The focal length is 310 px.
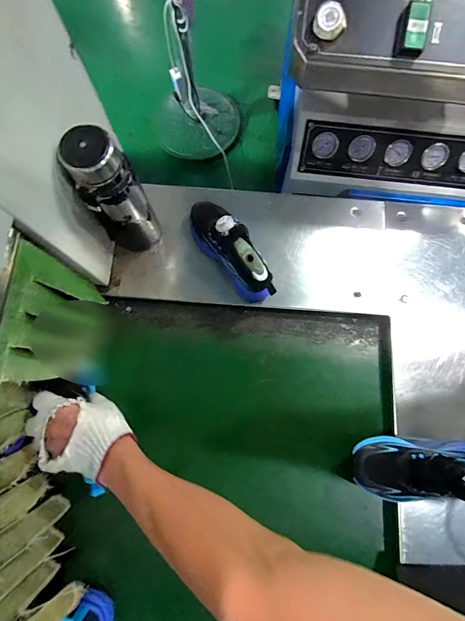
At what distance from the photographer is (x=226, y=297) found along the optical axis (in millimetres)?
599

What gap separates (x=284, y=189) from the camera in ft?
2.542

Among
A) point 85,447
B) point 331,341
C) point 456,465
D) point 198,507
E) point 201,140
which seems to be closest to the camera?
point 198,507

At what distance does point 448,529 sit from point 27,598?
2.087ft

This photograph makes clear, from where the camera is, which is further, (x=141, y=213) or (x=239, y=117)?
(x=239, y=117)

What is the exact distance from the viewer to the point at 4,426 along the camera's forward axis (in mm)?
401

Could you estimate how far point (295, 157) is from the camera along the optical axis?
0.728m

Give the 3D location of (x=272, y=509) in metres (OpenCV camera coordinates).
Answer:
(0.070, 0.350, 0.553)

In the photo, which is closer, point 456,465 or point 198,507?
point 198,507

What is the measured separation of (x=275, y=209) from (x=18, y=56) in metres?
0.445

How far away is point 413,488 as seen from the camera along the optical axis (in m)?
0.464

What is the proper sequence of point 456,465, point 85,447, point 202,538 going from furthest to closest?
point 456,465, point 85,447, point 202,538

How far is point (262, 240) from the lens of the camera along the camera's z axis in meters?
0.608

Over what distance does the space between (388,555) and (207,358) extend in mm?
447

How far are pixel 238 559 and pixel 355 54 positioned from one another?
596 mm

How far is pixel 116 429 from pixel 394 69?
60.3 centimetres

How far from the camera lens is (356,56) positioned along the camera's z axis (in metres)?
0.414

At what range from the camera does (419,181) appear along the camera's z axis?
719 millimetres

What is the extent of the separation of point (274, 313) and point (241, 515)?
0.356 meters

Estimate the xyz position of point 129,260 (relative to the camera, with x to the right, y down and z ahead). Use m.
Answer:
(-0.201, -0.097, 0.616)

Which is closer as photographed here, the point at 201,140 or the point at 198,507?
the point at 198,507

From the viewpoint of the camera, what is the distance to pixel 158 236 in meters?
0.613

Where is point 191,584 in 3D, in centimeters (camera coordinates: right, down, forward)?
(-3.7, 24.8, 28.6)
